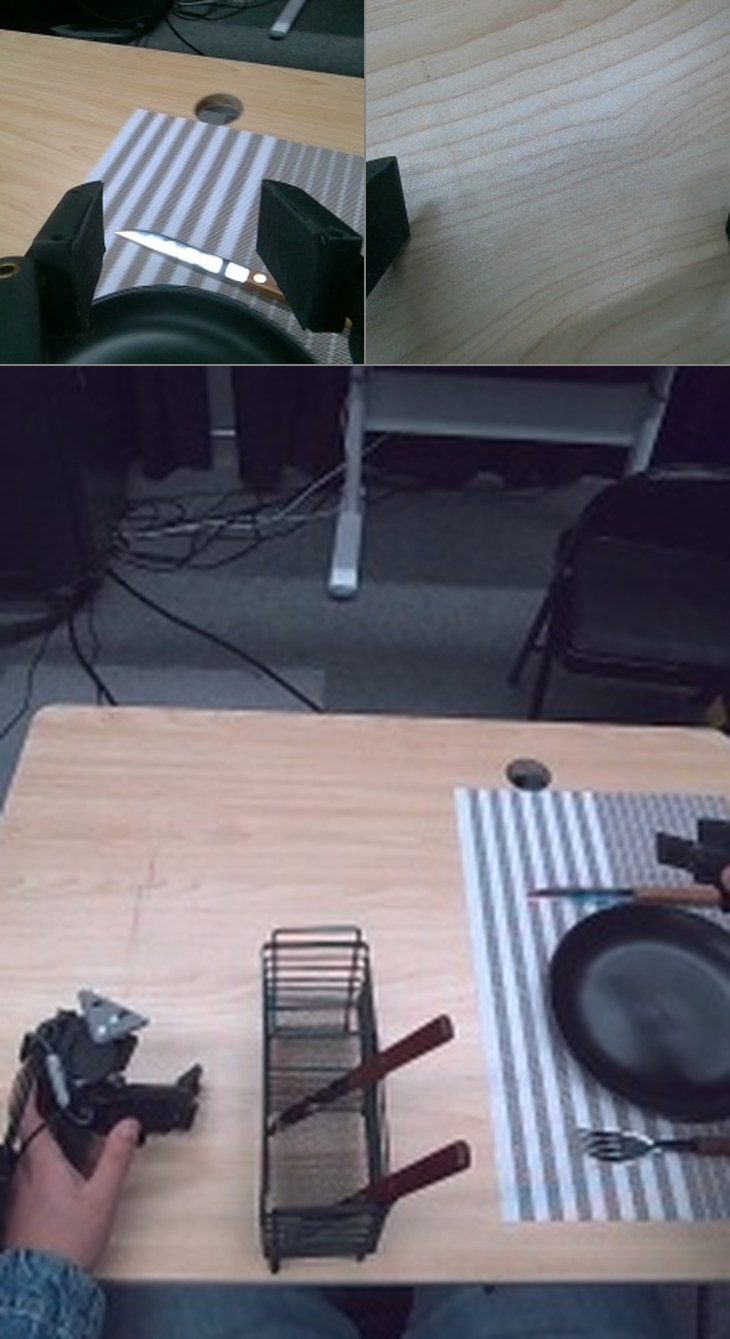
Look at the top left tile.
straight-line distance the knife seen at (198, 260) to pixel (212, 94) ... 19.2 cm
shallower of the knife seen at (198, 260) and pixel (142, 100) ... the knife seen at (198, 260)
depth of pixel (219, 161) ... 30.7 cm
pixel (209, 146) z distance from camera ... 32.0 cm
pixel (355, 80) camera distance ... 35.3 cm
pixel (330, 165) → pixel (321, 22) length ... 156.2 cm
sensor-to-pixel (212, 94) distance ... 36.6 cm
